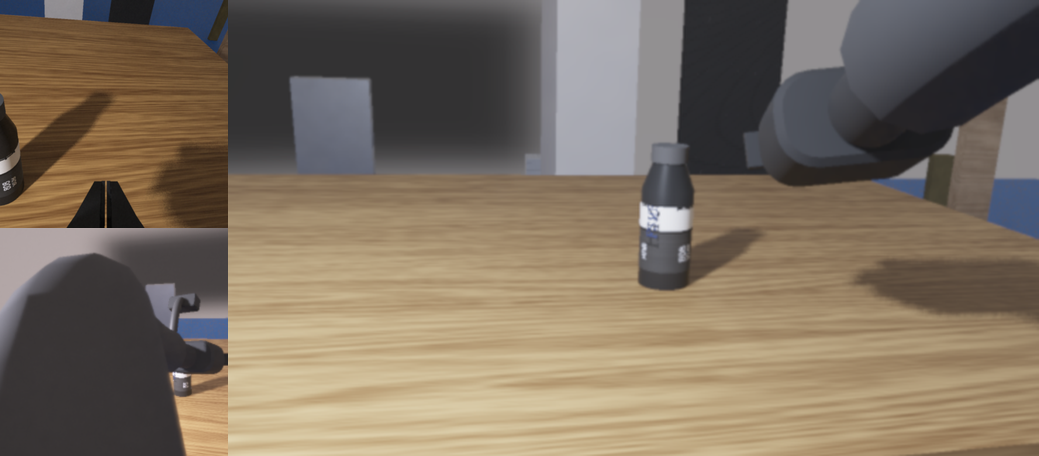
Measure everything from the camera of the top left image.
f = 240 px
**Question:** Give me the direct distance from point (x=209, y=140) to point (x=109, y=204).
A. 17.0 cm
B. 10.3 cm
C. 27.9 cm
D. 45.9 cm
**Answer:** C

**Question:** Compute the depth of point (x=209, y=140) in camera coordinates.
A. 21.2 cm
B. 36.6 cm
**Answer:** B

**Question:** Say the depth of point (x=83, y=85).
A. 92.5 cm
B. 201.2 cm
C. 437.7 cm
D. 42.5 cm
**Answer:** D

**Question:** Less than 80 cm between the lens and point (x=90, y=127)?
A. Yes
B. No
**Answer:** A

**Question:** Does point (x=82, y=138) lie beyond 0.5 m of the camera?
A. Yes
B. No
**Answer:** B

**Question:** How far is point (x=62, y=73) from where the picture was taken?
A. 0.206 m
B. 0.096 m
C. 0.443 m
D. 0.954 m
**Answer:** C

